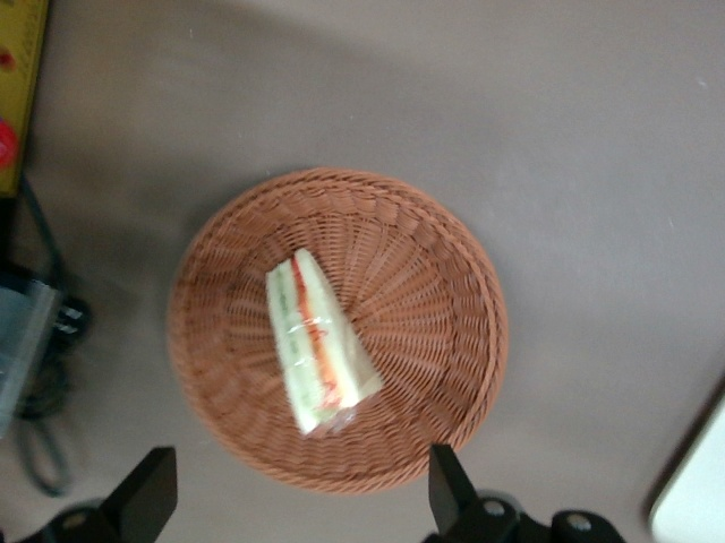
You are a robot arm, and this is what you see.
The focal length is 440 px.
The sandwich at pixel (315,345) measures 6 centimeters across.
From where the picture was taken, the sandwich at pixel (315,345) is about 33 centimeters away.
